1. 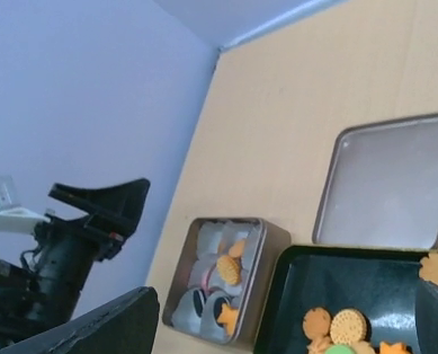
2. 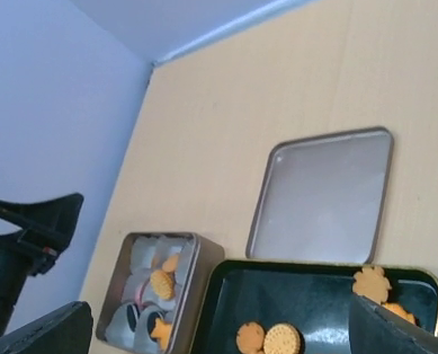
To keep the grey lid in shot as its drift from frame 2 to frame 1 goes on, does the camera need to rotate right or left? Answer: right
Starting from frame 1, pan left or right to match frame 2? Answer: right
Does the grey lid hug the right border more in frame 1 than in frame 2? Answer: yes
